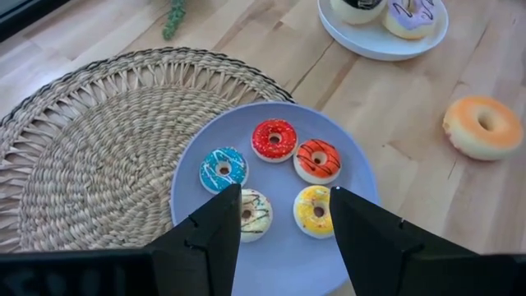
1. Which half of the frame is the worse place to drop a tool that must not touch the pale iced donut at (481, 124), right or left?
right
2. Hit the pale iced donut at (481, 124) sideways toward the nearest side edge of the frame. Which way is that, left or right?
right
